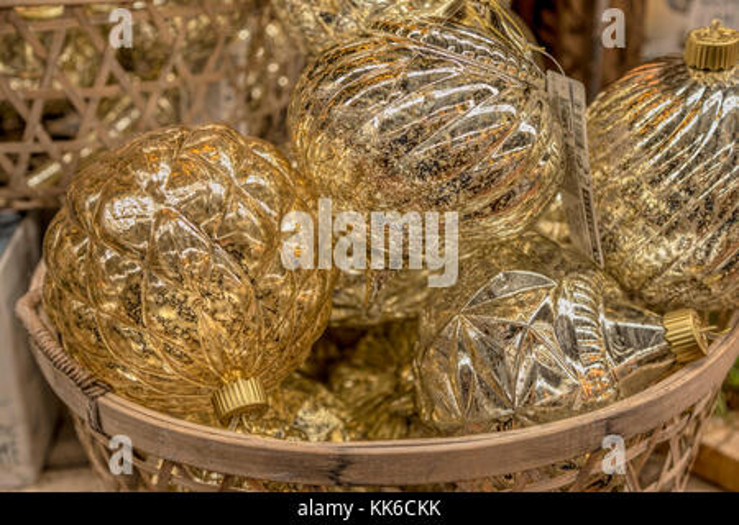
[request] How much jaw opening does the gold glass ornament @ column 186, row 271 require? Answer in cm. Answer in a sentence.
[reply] The gold glass ornament @ column 186, row 271 measures 11.8 centimeters across.
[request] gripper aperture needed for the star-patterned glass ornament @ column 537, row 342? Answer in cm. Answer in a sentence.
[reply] Edge to edge, the star-patterned glass ornament @ column 537, row 342 spans 7.8 centimeters.
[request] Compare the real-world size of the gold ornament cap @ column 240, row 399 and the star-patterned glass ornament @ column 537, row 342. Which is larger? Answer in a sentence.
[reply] The larger object between the gold ornament cap @ column 240, row 399 and the star-patterned glass ornament @ column 537, row 342 turns out to be the star-patterned glass ornament.
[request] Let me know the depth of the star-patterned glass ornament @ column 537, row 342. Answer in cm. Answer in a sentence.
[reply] The camera is separated from the star-patterned glass ornament @ column 537, row 342 by 55.6 centimeters.
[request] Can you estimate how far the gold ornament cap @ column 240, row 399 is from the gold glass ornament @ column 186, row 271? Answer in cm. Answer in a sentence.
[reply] The real-world distance between the gold glass ornament @ column 186, row 271 and the gold ornament cap @ column 240, row 399 is approximately 5.7 centimeters.
